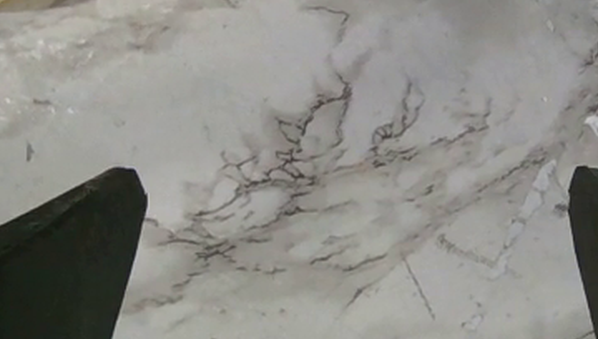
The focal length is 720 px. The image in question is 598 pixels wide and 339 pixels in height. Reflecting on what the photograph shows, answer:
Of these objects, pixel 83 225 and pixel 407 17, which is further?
pixel 407 17

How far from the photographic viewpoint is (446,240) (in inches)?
11.36

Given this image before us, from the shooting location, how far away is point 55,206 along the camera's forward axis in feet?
0.404

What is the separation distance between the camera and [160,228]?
288 mm

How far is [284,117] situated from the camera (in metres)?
0.277

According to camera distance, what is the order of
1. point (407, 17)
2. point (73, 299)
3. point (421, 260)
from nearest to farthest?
point (73, 299) < point (407, 17) < point (421, 260)

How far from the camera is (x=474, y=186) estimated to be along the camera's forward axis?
28.3 centimetres

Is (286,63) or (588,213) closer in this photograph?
(588,213)

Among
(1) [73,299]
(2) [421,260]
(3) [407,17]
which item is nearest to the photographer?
(1) [73,299]

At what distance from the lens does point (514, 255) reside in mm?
290

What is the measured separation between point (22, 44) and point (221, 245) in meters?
0.104

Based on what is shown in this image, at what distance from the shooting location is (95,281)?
13.1 centimetres

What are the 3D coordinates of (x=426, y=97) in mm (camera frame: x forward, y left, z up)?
(274, -49, 28)

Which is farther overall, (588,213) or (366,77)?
(366,77)

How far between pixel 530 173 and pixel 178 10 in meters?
0.150

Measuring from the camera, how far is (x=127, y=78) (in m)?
0.274

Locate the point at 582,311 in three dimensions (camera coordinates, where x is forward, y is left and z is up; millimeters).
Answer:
(296, -119, -60)

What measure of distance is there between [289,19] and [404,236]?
9.7cm

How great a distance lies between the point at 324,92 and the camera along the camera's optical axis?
0.900 feet

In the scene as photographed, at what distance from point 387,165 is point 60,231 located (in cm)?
18.0

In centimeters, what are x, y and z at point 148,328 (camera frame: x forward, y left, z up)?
(29.8, 5.7, -6.1)

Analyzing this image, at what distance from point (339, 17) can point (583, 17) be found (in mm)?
96

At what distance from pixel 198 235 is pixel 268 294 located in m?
0.036
